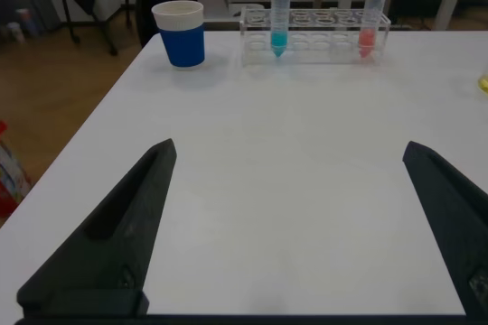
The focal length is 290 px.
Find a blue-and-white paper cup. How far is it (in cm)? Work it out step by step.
Pixel: (188, 49)
Edge pixels: (161, 35), (202, 33)
Size in the image = √((202 - 161)² + (35 - 33)²) = 41 px
Actual size ≈ 6.3 cm
Distance from the camera = focal length · actual size / size in the image = 290 · 6.3 / 41 = 44.6 cm
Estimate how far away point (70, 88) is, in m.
1.892
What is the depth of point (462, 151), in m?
0.341
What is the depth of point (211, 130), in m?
0.372
